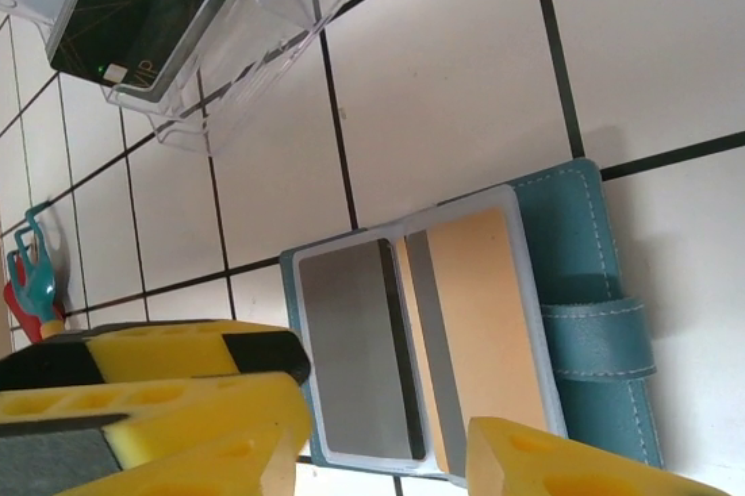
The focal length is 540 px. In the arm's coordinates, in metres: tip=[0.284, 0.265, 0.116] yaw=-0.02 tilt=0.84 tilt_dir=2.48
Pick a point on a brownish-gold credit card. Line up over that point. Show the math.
Brownish-gold credit card: at (483, 318)
Spot straight below the gripper: (568, 364)
Gap right in the image ≈ -0.024 m
Gap up in the image ≈ 0.013 m
Image right, in the arm's axes = (cos(yaw), sin(yaw)) = (cos(-0.02), sin(-0.02)) = (1.000, -0.020)
Image up, in the arm's axes = (-sin(yaw), cos(yaw)) = (0.020, 1.000)
Move = gap right × image right + gap up × image up = -0.024 × (1.000, -0.020) + 0.013 × (0.020, 1.000) = (-0.024, 0.013) m
New position = tip + move = (0.284, 0.265) + (-0.024, 0.013) = (0.260, 0.278) m
Distance to move = √((-0.024)² + 0.013²) = 0.027 m
Already lined up (within 0.02 m)? 0.027 ≥ 0.02, so no
